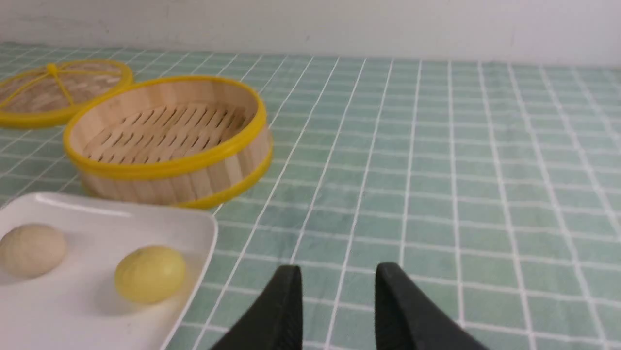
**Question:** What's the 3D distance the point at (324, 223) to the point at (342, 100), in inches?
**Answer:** 11.1 in

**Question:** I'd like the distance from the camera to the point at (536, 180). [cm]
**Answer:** 48.8 cm

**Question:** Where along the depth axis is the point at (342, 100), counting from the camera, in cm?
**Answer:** 67.2 cm

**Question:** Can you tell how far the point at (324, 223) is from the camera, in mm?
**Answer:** 448 mm

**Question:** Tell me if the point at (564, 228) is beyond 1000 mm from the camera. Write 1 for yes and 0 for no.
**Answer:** 0

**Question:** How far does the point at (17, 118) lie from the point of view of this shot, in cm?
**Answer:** 62.9 cm

